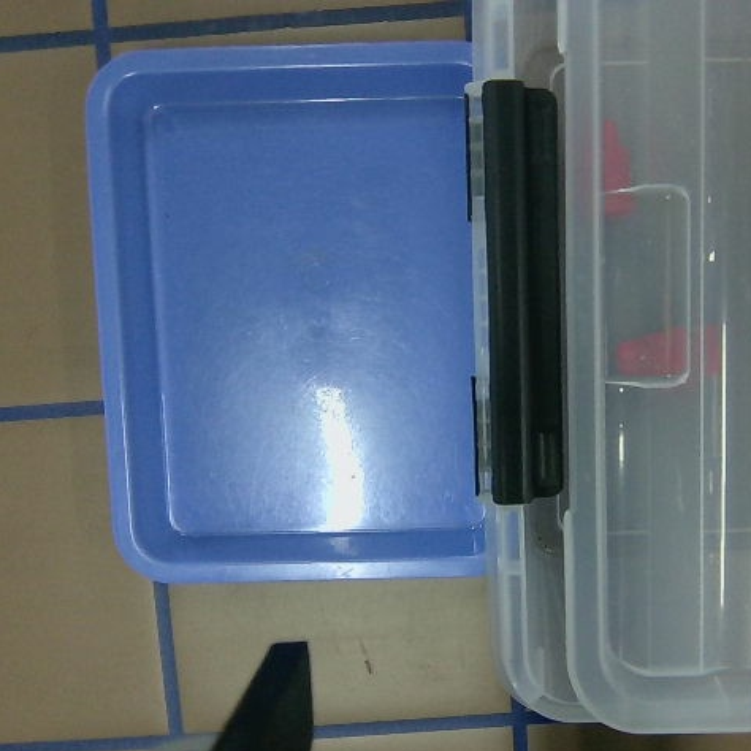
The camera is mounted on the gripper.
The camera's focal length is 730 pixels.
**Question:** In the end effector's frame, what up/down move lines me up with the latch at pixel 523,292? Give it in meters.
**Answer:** 0.080 m up

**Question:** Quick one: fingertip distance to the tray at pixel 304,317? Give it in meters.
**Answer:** 0.360 m

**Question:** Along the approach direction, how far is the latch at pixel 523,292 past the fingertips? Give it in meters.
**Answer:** 0.158 m

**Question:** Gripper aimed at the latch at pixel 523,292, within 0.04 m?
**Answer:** nope

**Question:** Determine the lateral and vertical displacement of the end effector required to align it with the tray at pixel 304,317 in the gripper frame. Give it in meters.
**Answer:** 0.129 m left, 0.066 m up

